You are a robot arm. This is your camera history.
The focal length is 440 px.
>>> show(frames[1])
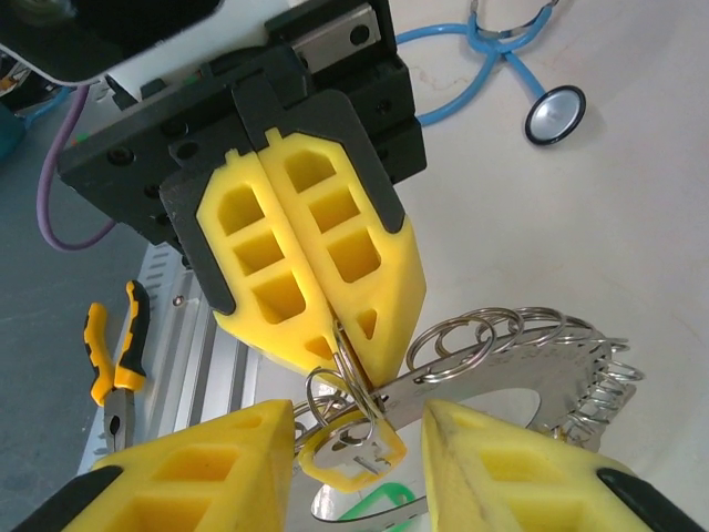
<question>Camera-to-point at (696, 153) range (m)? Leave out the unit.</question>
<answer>0.279</answer>
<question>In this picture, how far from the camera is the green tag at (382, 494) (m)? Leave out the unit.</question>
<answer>0.222</answer>
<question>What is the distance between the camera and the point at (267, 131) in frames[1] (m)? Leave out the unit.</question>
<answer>0.108</answer>
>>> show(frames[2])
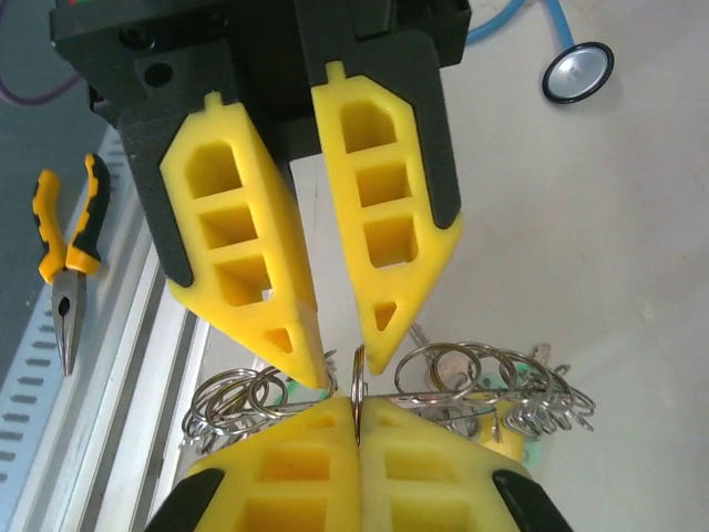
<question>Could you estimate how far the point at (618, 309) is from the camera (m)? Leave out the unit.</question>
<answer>0.244</answer>
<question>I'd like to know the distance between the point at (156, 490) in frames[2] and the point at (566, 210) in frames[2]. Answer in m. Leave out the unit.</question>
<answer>0.291</answer>
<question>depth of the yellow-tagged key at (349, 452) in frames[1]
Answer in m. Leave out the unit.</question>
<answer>0.114</answer>
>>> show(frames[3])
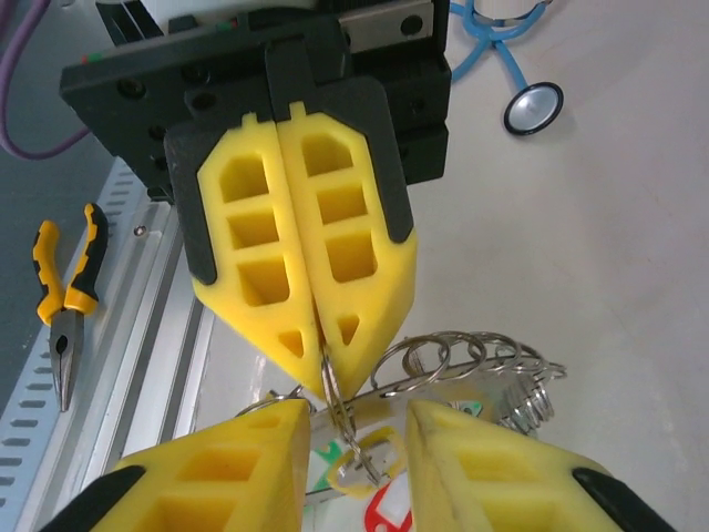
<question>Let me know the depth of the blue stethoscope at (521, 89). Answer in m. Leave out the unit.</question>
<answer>0.362</answer>
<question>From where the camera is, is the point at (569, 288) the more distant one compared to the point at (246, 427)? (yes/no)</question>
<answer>yes</answer>
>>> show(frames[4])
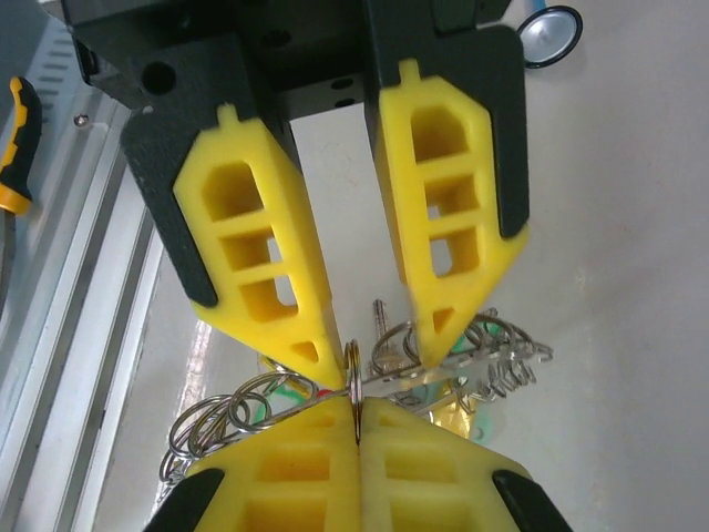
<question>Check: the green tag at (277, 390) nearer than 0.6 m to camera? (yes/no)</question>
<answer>yes</answer>
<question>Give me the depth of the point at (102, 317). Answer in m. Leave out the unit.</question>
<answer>0.250</answer>
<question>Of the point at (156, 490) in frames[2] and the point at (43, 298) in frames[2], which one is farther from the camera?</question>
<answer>point at (43, 298) in frames[2]</answer>
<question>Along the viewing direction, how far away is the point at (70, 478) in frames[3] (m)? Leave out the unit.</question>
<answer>0.247</answer>
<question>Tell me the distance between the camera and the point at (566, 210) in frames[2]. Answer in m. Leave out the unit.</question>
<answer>0.273</answer>
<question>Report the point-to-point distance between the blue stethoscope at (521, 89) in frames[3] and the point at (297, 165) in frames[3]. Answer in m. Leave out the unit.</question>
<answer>0.330</answer>
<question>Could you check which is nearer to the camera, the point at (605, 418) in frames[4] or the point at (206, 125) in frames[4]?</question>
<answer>point at (206, 125) in frames[4]</answer>
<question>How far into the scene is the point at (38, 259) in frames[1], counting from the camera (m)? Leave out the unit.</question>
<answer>0.429</answer>
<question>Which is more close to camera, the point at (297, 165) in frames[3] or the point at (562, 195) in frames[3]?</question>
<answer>point at (297, 165) in frames[3]</answer>
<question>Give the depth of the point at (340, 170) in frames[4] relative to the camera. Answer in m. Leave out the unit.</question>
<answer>0.279</answer>
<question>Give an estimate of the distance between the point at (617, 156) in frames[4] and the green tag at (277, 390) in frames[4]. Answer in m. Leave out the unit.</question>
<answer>0.259</answer>
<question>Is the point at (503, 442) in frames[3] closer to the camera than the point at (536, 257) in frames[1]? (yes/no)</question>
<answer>yes</answer>
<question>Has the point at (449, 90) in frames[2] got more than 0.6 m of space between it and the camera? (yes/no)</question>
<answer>no</answer>
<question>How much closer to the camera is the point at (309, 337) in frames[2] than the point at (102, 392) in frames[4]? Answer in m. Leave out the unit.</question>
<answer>0.140</answer>
